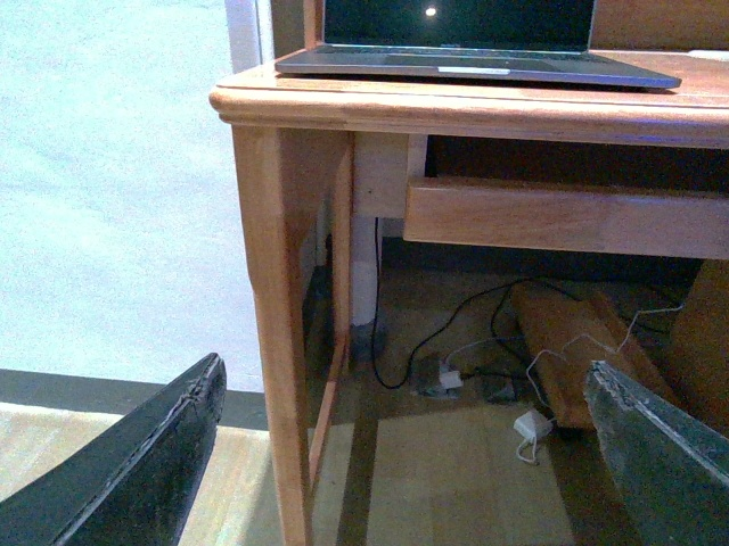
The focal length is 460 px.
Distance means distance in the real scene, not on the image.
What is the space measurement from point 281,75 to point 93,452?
338mm

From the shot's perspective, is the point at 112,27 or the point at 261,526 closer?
the point at 112,27

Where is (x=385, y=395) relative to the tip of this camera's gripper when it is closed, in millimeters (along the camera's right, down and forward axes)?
(41, 245, 944)

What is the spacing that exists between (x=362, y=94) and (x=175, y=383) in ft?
0.853

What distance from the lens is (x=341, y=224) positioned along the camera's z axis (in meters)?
0.900

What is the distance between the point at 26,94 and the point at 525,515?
1.035 metres

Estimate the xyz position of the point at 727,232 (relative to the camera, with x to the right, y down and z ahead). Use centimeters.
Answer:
(26.6, -3.4, 32.9)

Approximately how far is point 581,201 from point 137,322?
771mm

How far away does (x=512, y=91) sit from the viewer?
31.3 cm

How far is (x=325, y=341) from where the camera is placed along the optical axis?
1.110 meters

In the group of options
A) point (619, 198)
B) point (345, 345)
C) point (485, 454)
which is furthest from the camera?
point (345, 345)

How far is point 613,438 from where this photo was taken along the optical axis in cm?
9.1

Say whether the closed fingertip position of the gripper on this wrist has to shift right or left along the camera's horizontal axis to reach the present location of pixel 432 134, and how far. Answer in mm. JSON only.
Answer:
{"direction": "right", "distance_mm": 38}

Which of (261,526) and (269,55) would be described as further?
(261,526)

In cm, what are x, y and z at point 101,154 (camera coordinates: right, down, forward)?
(-38.4, -18.4, 66.1)

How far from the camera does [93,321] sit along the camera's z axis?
2.741 feet

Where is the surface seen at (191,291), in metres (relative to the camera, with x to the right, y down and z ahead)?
(-0.295, 0.021, 0.779)

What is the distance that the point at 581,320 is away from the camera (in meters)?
1.161

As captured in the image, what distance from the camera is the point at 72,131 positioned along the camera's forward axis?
64.7 cm

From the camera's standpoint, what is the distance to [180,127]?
2.071ft

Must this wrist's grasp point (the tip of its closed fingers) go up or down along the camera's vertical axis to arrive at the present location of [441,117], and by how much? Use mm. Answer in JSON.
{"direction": "up", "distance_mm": 128}

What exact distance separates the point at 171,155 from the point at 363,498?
67.2cm

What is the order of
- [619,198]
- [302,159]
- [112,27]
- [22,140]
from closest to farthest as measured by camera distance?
[619,198], [302,159], [112,27], [22,140]

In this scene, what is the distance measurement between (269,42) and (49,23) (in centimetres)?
27.8

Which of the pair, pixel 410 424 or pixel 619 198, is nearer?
pixel 619 198

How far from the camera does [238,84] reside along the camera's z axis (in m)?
0.322

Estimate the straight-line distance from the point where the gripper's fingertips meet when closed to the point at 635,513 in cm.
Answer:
5.1
